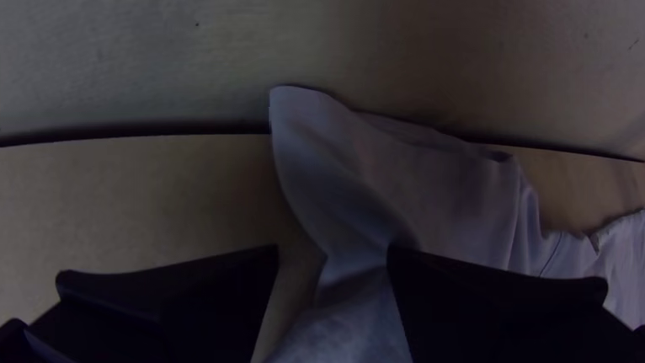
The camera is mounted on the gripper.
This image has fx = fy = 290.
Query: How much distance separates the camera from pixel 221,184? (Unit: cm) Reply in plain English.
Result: The camera is separated from pixel 221,184 by 12.4cm.
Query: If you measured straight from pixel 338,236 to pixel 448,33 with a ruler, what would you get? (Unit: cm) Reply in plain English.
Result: distance from pixel 338,236 to pixel 448,33 is roughly 10.2cm
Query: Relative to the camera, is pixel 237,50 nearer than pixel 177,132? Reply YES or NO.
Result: YES
